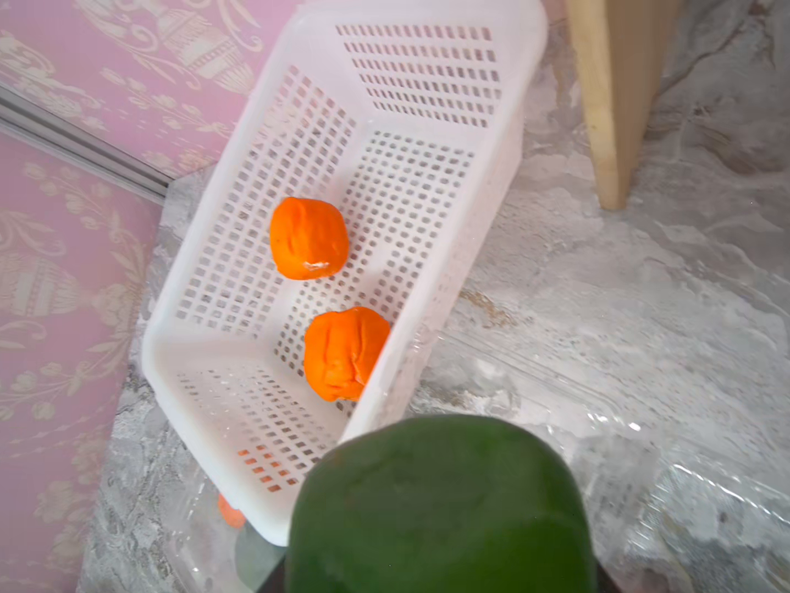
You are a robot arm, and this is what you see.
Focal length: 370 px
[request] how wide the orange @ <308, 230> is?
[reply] 6.8 centimeters
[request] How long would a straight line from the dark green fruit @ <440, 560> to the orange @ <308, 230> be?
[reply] 30.4 centimeters
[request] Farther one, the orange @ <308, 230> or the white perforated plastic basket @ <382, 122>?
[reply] the white perforated plastic basket
